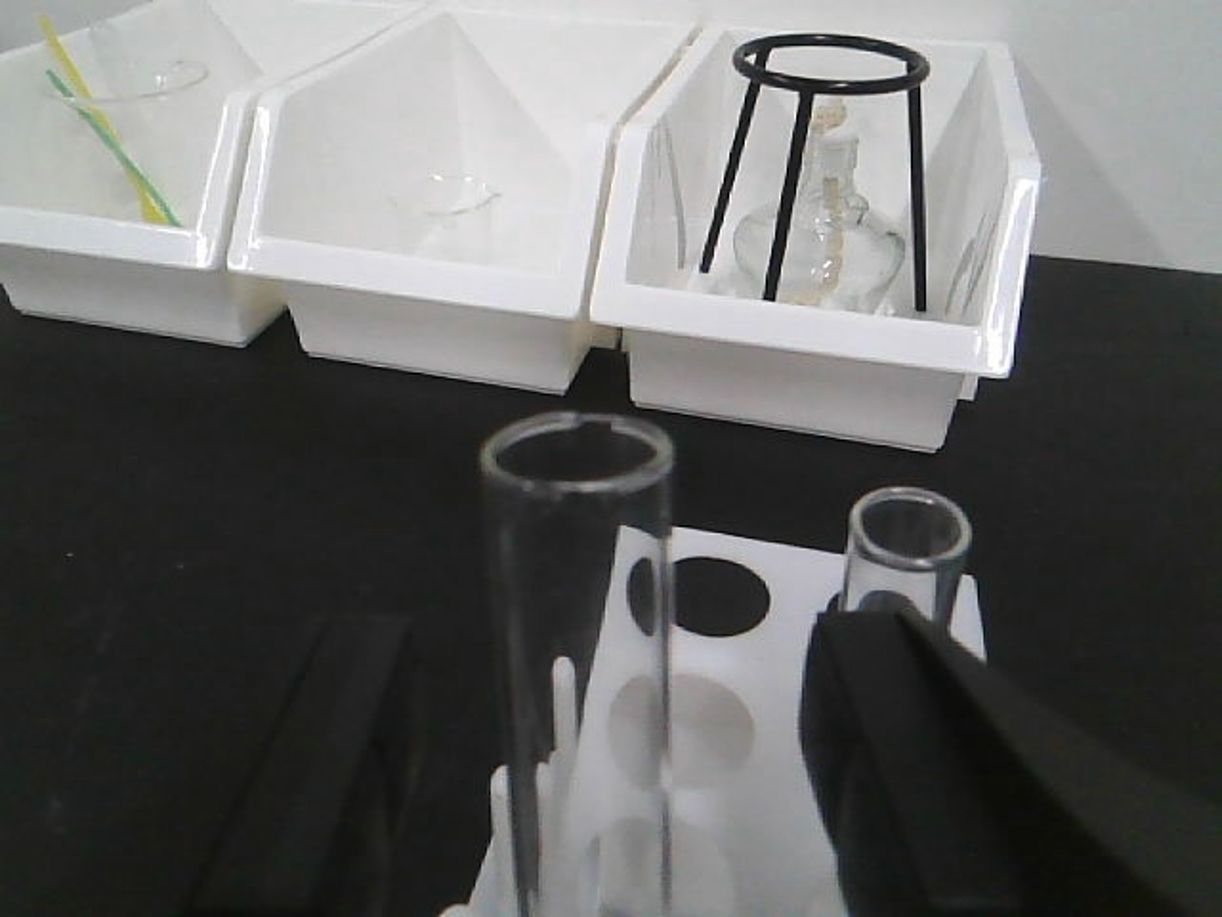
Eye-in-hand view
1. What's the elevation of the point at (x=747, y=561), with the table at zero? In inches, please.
3.8
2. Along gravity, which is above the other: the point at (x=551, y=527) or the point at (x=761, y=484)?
point at (x=551, y=527)
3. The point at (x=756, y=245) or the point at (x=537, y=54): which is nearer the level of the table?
point at (x=756, y=245)
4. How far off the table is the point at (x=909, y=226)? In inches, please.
1.8
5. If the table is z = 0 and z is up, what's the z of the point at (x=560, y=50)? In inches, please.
3.7
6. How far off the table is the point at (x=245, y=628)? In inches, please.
0.0
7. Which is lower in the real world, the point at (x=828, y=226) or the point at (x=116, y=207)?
point at (x=116, y=207)
